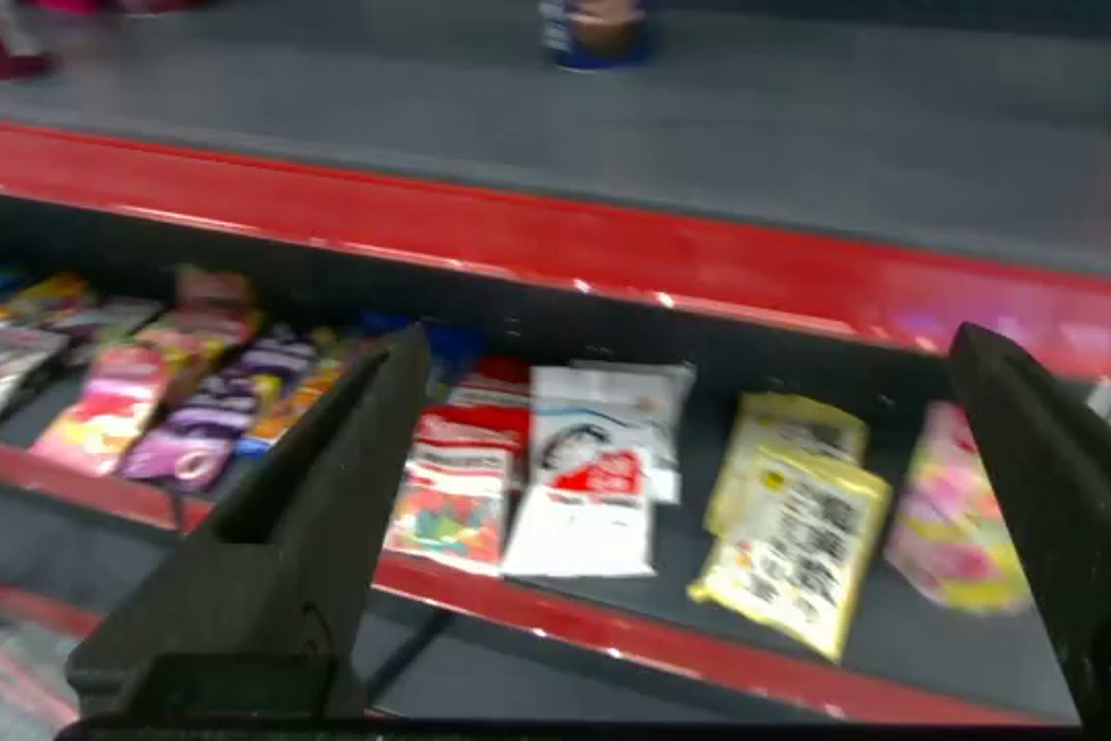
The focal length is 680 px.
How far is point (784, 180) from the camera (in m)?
0.32
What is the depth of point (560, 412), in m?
0.71
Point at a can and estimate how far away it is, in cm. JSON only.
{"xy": [597, 29], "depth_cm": 40.2}
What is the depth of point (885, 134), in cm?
35.8
